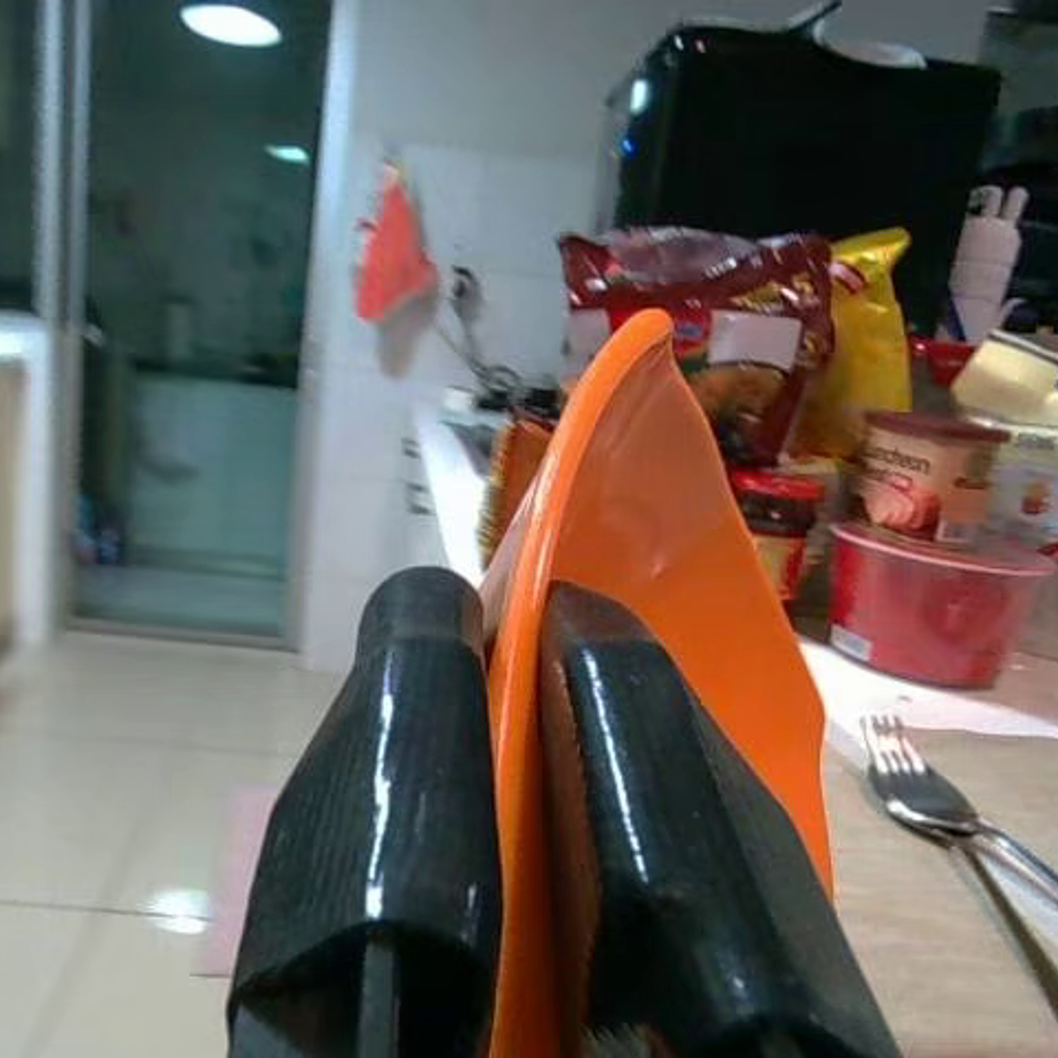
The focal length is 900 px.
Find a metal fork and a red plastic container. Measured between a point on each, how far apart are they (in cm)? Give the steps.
Metal fork: pixel (920, 799), depth ≈ 39.7 cm
Red plastic container: pixel (920, 611), depth ≈ 56.2 cm
Difference across the image ≈ 11.4 cm
Depth difference = 56.2 − 39.7 = 16.5 cm
Straight-line distance = √(difference across the image² + depth difference²) = √(11.4² + 16.5²) = 20.1 cm
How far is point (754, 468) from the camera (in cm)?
66.9
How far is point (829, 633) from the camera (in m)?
0.63
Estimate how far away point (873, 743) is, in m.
0.46
